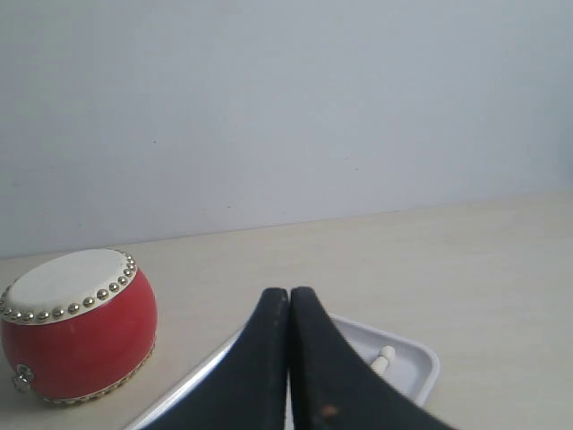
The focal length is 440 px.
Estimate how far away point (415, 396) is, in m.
0.37
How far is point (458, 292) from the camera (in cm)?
48.6
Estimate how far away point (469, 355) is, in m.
0.40
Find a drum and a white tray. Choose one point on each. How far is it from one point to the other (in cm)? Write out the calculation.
Drum: pixel (81, 313), depth ≈ 38.1 cm
White tray: pixel (413, 374), depth ≈ 38.9 cm
Offset in the image plane ≈ 29.2 cm
Depth offset = 38.9 - 38.1 = 0.8 cm
Straight-line distance = √(offset in the image plane² + depth offset²) = √(29.2² + 0.8²) = 29.2 cm
